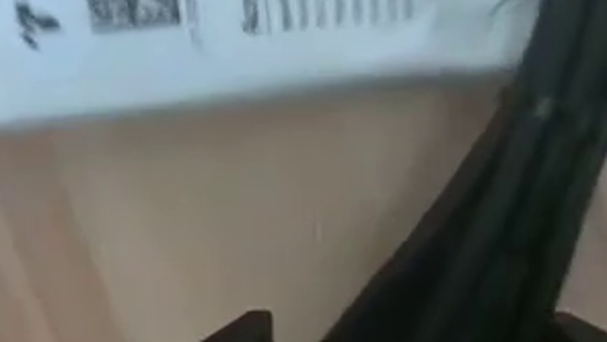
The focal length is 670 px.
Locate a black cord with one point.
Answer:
[507, 237]

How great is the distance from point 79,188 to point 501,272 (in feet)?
0.256

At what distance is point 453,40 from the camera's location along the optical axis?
0.101 m

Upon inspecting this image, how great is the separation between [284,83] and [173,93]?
16 mm

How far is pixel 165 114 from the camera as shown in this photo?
124 millimetres

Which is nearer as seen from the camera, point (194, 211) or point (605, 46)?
point (605, 46)

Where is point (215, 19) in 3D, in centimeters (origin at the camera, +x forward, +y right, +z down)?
(9.9, -1.3, -2.2)

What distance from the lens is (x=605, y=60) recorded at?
8.9cm

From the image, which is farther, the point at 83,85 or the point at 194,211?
the point at 194,211

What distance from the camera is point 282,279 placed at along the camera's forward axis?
12.5cm

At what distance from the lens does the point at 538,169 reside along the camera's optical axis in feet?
0.304

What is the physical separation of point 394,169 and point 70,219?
0.200 feet

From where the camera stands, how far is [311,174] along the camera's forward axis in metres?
0.123

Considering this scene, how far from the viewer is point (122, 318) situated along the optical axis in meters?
0.128

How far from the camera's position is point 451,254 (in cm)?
9.8

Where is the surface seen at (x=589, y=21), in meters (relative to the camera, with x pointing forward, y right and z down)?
(0.090, 0.039, -0.020)

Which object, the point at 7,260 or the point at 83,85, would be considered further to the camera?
the point at 7,260
